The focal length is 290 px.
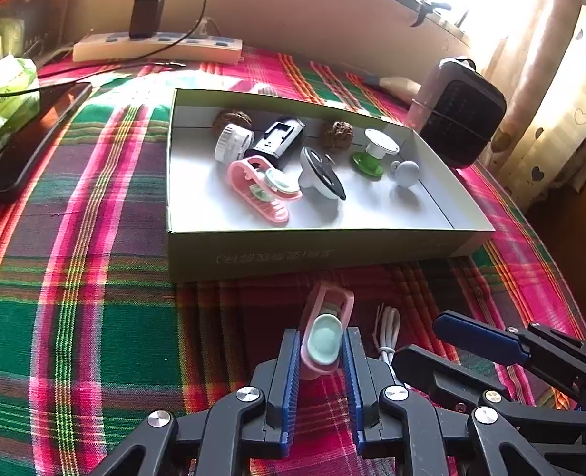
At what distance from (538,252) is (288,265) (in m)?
0.384

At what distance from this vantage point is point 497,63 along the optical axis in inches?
16.58

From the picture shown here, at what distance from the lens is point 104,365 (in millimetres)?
97

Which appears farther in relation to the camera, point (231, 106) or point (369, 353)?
point (231, 106)

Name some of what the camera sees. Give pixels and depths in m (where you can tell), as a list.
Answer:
- dark phone [22, 144]
- open shallow box [322, 248]: 0.142 m

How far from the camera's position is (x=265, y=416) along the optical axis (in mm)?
71

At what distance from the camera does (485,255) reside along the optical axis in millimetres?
241

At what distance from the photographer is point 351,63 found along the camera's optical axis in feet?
1.737

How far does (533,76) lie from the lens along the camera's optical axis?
1.103 ft

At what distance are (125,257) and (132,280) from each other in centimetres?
1.4

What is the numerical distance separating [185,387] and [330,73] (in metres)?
0.526

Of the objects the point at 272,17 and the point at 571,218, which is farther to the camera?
the point at 571,218

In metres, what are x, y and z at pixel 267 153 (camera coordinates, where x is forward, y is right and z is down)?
(0.187, -0.017, -0.055)

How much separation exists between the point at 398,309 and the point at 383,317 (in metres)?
0.016

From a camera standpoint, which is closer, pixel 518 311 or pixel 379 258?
pixel 379 258

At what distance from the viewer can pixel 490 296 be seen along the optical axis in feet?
0.664

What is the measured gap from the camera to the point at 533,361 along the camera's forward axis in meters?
0.111

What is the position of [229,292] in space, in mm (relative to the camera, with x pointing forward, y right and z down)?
(138, -31, 26)
